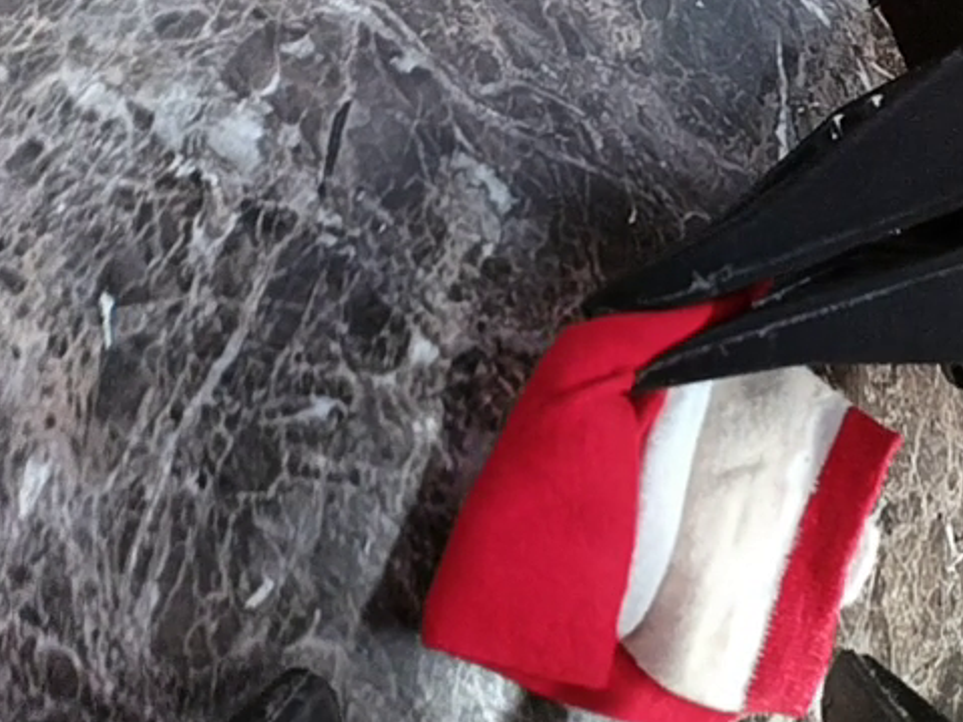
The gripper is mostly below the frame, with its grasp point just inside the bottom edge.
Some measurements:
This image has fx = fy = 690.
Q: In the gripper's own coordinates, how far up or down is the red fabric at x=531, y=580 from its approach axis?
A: 1.2 centimeters up
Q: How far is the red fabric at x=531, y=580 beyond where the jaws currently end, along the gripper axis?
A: 1.5 centimeters
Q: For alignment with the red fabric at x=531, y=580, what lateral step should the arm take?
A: 0.8 centimeters to the left
